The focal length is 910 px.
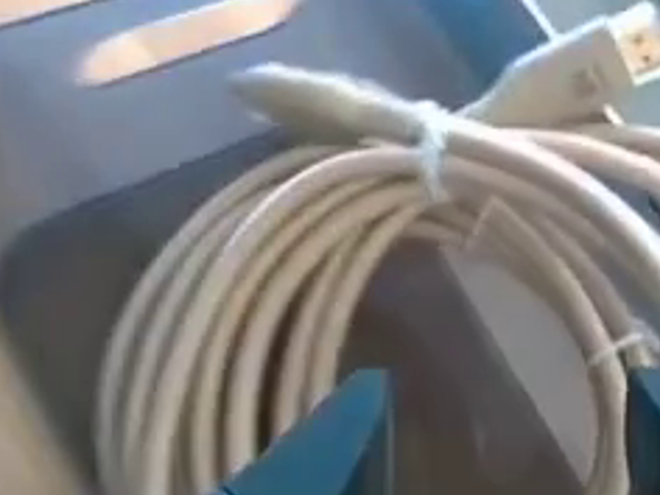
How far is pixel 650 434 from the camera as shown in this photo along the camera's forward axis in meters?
0.102

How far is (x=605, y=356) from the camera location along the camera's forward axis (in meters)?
0.212

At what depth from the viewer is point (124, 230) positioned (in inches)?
10.33

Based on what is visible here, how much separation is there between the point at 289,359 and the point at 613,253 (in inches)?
3.11

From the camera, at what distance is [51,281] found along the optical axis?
253mm

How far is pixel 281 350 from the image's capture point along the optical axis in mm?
221

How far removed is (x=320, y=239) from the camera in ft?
0.702

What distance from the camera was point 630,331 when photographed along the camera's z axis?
0.210 m

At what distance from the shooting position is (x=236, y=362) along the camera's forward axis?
0.689ft

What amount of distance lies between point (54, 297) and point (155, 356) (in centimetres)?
5.3

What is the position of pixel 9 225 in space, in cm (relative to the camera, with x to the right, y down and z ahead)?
(-8.4, -0.6, 25.6)

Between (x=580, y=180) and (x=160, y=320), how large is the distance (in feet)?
0.324

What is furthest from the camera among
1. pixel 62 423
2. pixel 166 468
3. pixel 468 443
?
pixel 468 443

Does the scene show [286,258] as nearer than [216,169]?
Yes

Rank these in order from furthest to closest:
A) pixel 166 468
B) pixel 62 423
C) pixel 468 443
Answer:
pixel 468 443 > pixel 62 423 > pixel 166 468

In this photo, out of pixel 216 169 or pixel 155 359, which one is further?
pixel 216 169

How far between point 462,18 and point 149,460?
143 mm

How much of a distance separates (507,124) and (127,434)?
0.368ft

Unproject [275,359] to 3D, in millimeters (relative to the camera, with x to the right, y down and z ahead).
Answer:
(-12, 27, 220)

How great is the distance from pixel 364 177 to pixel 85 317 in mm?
91

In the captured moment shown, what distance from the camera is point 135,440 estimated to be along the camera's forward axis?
209 millimetres

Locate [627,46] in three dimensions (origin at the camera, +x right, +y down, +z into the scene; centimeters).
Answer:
(6.8, -4.6, 20.3)

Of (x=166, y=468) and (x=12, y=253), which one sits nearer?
(x=166, y=468)
